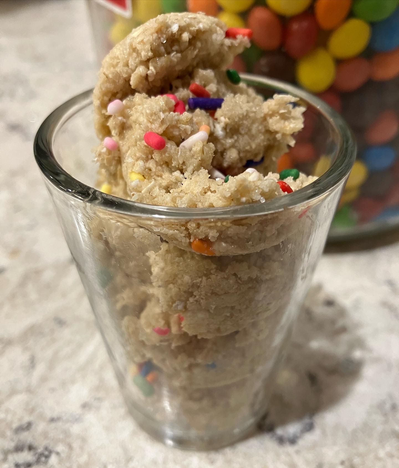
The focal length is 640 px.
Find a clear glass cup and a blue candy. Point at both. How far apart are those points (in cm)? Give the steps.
Clear glass cup: pixel (186, 293), depth ≈ 11.1 cm
Blue candy: pixel (386, 33), depth ≈ 15.1 cm
Gap in the image plane ≈ 7.4 cm
Depth gap = 15.1 − 11.1 = 4.0 cm
Straight-line distance = √(gap in the image plane² + depth gap²) = √(7.4² + 4.0²) = 8.4 cm
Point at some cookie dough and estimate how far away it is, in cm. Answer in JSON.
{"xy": [189, 262], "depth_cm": 10.8}
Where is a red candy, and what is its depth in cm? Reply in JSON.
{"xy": [300, 35], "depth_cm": 15.0}
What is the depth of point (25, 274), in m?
0.169
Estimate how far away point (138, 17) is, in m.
0.158
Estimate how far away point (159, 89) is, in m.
0.119
